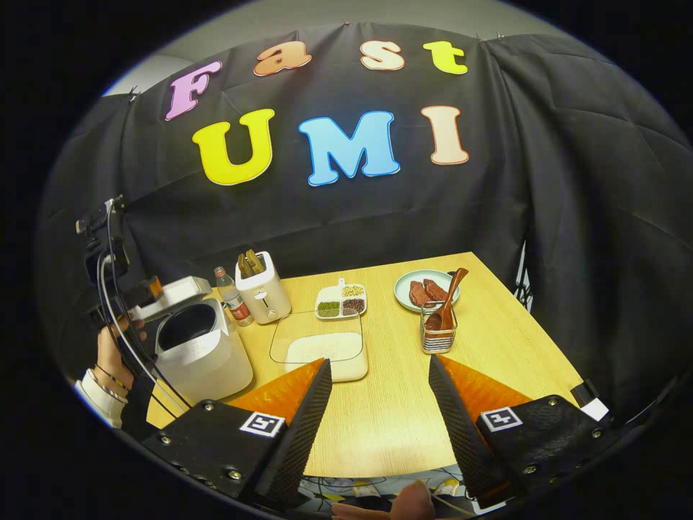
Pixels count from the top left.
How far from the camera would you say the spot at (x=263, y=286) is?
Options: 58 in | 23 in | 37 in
23 in
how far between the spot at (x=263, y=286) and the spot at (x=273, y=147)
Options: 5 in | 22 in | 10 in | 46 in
22 in
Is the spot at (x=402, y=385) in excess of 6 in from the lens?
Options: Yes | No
Yes
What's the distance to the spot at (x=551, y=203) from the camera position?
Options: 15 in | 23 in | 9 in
23 in
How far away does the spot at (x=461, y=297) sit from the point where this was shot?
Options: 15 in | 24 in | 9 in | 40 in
24 in
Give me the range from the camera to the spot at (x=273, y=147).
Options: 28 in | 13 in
28 in
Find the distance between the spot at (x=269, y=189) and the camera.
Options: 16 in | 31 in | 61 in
31 in
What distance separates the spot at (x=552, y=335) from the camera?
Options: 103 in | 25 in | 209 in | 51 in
25 in
